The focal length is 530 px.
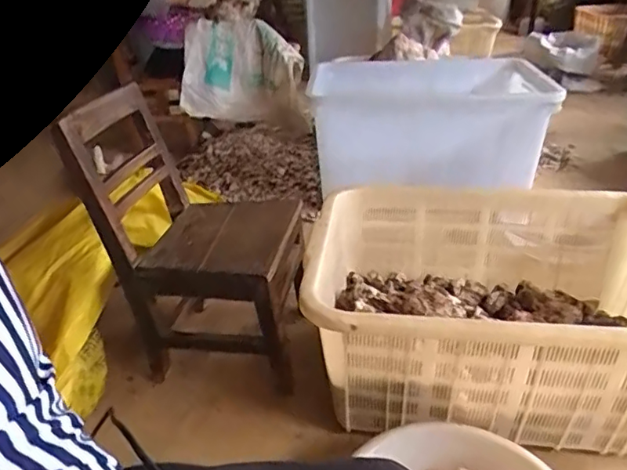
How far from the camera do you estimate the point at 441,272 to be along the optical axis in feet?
3.668

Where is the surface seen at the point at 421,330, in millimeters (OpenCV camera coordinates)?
(143, 126, 708)

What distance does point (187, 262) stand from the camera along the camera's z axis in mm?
882

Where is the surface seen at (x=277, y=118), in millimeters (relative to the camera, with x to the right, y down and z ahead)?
(-129, -420, 1924)

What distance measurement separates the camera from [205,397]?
1.008m

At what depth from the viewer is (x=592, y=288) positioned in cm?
110.2

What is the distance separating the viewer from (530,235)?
3.729 ft

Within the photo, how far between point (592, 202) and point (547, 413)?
0.422m

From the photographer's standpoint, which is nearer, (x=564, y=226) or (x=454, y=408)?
(x=454, y=408)

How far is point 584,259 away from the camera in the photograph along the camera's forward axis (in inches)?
43.09

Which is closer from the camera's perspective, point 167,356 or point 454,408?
point 454,408

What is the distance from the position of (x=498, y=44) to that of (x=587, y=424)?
2.176 meters

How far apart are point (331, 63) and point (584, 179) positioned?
933 millimetres

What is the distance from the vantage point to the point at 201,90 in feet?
6.192

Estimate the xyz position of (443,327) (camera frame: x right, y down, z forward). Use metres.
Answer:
(0.170, 0.121, 0.698)

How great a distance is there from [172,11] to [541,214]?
1.422 m

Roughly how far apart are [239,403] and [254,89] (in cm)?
122.8

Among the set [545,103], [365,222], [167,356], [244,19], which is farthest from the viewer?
[244,19]

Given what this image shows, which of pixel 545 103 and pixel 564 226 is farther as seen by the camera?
pixel 545 103

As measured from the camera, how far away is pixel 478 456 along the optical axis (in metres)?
0.767

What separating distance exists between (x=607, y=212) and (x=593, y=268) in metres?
0.153

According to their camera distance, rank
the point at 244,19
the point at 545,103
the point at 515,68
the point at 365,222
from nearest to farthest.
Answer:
the point at 365,222, the point at 545,103, the point at 515,68, the point at 244,19

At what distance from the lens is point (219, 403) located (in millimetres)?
1001
